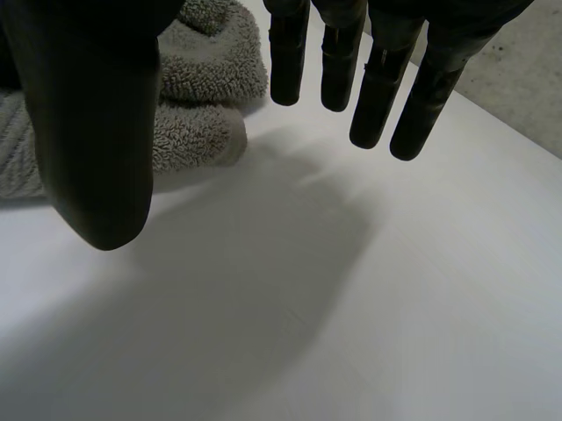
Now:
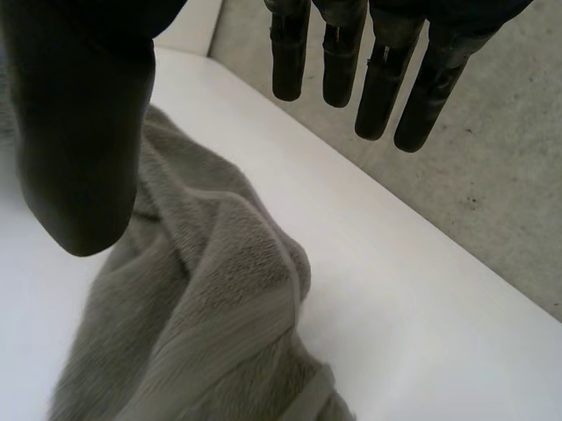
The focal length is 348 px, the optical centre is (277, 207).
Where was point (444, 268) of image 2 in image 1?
[473, 127]
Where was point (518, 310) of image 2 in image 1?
[549, 166]
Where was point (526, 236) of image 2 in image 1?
[561, 83]
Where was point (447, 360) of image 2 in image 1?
[502, 214]
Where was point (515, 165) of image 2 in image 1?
out of view
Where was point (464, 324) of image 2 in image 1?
[508, 179]
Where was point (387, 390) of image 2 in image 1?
[453, 249]
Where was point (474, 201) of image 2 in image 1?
[501, 49]
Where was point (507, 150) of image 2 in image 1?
out of view
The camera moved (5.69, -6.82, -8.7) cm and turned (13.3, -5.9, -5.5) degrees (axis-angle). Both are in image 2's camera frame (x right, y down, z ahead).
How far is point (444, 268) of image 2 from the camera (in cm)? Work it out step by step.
Match in image 1: (473, 127)
Lens distortion: small
With the camera's turn undone = (473, 127) rotated by (-13.3, 5.9, 5.5) degrees = (522, 228)
Parallax in x = 522 − 444 = 78 px
Pixels from centre = 522 − 277 = 245 px
Depth = (focal length × move right − pixels from centre × move ahead) ÷ parallax = (348 × 5.69 − 245 × (-8.7)) ÷ 78 = (1980.12 − (-2131.5)) ÷ 78 = 4111.62 ÷ 78 = 52.7 cm
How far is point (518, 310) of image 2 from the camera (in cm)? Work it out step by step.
Match in image 1: (549, 166)
Lens distortion: small
With the camera's turn undone = (549, 166) rotated by (-13.3, 5.9, 5.5) degrees = (614, 278)
Parallax in x = 614 − 518 = 96 px
Pixels from centre = 614 − 277 = 337 px
Depth = (focal length × move right − pixels from centre × move ahead) ÷ parallax = (348 × 5.69 − 337 × (-8.7)) ÷ 96 = (1980.12 − (-2931.9)) ÷ 96 = 4912.02 ÷ 96 = 51.2 cm
